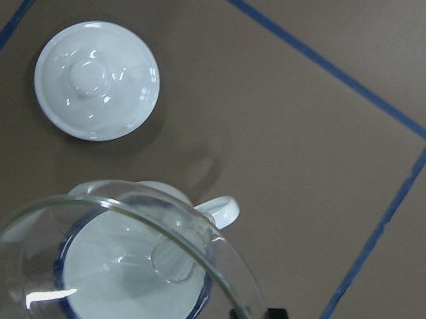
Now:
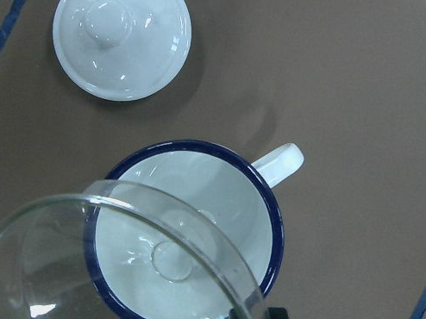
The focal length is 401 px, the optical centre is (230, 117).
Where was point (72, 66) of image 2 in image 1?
[49, 106]
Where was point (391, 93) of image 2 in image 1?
[314, 160]
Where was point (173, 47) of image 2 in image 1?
[142, 100]
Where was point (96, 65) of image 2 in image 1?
[71, 109]
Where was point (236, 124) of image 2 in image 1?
[186, 170]
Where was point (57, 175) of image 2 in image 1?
[19, 197]
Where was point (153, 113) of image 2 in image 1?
[115, 152]
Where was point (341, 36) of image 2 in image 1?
[280, 109]
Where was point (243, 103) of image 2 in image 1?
[194, 153]
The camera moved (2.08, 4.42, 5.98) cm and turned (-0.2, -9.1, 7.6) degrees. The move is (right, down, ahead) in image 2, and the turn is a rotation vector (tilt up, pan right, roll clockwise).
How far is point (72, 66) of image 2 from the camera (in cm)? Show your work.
Same point in image 1: (49, 106)
Lens distortion: small
With the camera's turn undone = (49, 106) rotated by (0.2, 9.1, -7.6) degrees = (121, 124)
Shift in y = 124 - 66 = 58 px
Pixels from centre = 124 - 117 = 7 px
Depth = (focal length * move down - pixels from centre * move ahead) / shift = (401 * 4.42 - 7 * 5.98) / 58 = (1772.42 - 41.86) / 58 = 1730.56 / 58 = 29.8 cm
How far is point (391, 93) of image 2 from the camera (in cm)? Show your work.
Same point in image 1: (314, 160)
Lens distortion: small
With the camera's turn undone = (314, 160) rotated by (0.2, 9.1, -7.6) degrees = (388, 144)
Shift in y = 144 - 93 = 51 px
Pixels from centre = 144 - 117 = 27 px
Depth = (focal length * move down - pixels from centre * move ahead) / shift = (401 * 4.42 - 27 * 5.98) / 51 = (1772.42 - 161.46) / 51 = 1610.96 / 51 = 31.6 cm
